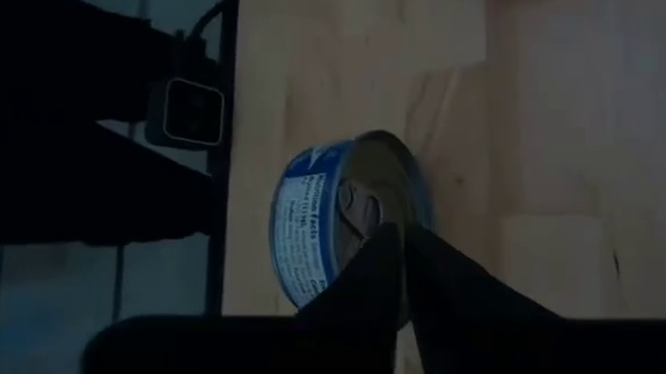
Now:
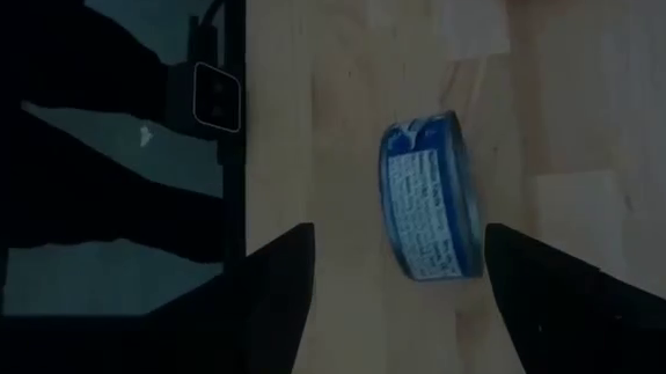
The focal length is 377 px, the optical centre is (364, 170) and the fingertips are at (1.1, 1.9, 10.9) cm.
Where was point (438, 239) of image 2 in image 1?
[315, 278]
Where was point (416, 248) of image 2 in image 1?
[296, 284]
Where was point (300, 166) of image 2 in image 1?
[272, 176]
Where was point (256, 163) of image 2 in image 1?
[237, 167]
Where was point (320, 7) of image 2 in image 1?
[301, 15]
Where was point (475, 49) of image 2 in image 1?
[448, 59]
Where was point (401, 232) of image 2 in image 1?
[280, 263]
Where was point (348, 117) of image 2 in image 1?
[316, 130]
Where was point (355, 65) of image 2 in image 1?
[327, 76]
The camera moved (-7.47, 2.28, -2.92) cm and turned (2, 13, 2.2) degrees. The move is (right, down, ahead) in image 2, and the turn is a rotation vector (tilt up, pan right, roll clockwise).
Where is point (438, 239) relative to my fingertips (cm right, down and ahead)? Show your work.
Match in image 1: (315, 278)
Lens distortion: small
Corrected for the turn = (315, 278) rotated by (-2, -13, -2.2) degrees = (228, 303)
Disparity in x = 228 - 438 = -210 px
Pixels from centre = 228 - 364 = -136 px
Depth = (focal length × move right - pixels from centre × move ahead) / disparity = (377 × (-7.47) - (-136) × (-2.92)) / (-210) = (-2816.19 - 397.12) / (-210) = -3213.31 / (-210) = 15.3 cm
Right of the camera = (x - centre x) × depth / focal length = (438 - 364) × 15.3 / 377 = 3.0 cm
Down from the camera = (y - centre y) × depth / focal length = (239 - 170) × 15.3 / 377 = 2.8 cm
From the fingertips = (right, down, depth) - fingertips = (3.0, 2.8, 15.3) - (1.1, 1.9, 10.9) = (1.9, 0.9, 4.4) cm
Would closing now pinch that exact spot? no
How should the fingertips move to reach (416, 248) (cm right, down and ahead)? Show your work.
Match in image 1: (296, 284)
Lens distortion: small
Corrected for the turn = (296, 284) rotated by (-2, -13, -2.2) degrees = (206, 312)
Disparity in x = 206 - 416 = -210 px
Pixels from centre = 206 - 364 = -158 px
Depth = (focal length × move right - pixels from centre × move ahead) / disparity = (377 × (-7.47) - (-158) × (-2.92)) / (-210) = (-2816.19 - 461.36) / (-210) = -3277.55 / (-210) = 15.6 cm
Right of the camera = (x - centre x) × depth / focal length = (416 - 364) × 15.6 / 377 = 2.2 cm
Down from the camera = (y - centre y) × depth / focal length = (248 - 170) × 15.6 / 377 = 3.2 cm
From the fingertips = (right, down, depth) - fingertips = (2.2, 3.2, 15.6) - (1.1, 1.9, 10.9) = (1.1, 1.3, 4.7) cm
Would closing now pinch that exact spot? no
